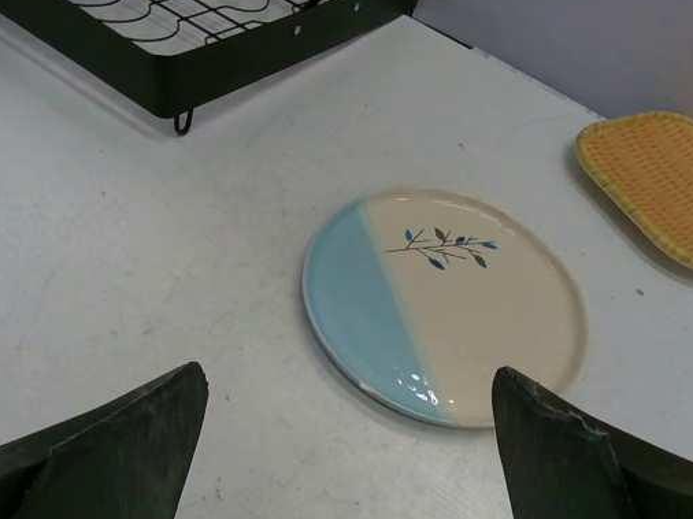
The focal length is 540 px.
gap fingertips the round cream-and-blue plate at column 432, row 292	0.242 m
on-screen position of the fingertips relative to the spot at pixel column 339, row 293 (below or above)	below
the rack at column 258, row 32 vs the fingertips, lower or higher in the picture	higher
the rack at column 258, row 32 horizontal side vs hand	left
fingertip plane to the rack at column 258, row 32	0.377 m
